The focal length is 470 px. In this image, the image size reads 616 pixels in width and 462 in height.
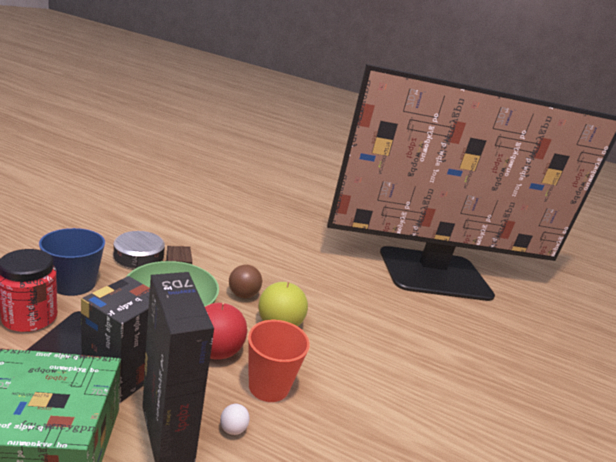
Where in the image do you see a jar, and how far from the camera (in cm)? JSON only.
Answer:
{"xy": [28, 289], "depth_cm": 59.6}

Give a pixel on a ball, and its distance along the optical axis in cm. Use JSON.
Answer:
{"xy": [235, 419], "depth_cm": 53.5}

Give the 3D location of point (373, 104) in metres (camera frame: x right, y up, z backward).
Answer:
(0.115, 0.225, -0.831)

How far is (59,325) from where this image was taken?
2.103 ft

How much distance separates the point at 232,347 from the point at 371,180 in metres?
0.43

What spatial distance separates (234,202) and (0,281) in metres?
0.59

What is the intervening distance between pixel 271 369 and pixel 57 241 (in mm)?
408

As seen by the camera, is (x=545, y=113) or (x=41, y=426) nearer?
(x=41, y=426)

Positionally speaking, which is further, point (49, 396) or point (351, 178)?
point (351, 178)

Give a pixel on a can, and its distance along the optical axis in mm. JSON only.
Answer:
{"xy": [138, 249], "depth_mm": 801}

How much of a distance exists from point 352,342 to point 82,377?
15.94 inches

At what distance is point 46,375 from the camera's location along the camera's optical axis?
0.47m

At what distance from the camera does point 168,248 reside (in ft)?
2.68

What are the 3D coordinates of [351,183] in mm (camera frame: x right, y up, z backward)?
(83, 91, -897)

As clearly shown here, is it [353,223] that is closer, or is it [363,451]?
[363,451]

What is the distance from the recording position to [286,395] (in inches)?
24.22

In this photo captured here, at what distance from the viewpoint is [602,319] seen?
0.98 metres

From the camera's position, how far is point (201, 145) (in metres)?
1.46

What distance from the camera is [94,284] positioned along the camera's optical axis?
0.74m

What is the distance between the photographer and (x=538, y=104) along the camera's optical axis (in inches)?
33.73
